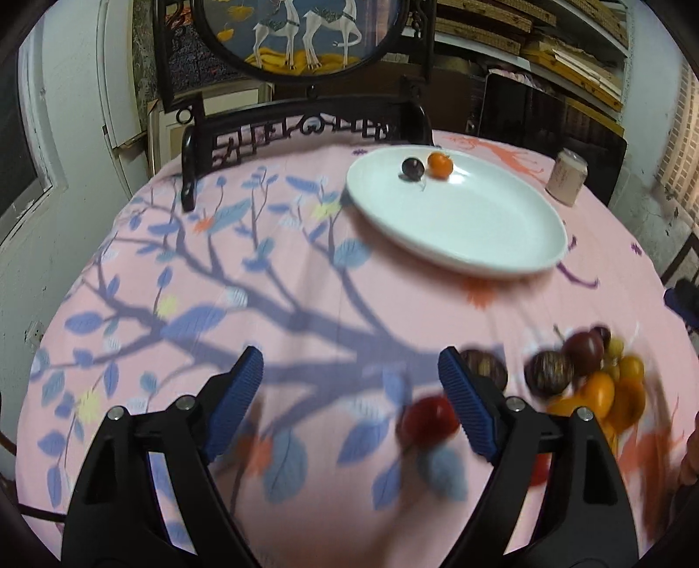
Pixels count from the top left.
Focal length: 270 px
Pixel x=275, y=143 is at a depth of 0.391m.
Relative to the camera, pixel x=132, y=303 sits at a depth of 0.182m.
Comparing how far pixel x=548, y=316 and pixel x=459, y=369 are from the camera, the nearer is pixel x=459, y=369.
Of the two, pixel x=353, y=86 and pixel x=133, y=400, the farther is pixel x=353, y=86.
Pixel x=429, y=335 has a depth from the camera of 0.177m.
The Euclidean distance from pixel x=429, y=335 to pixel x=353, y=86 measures 1.067m.
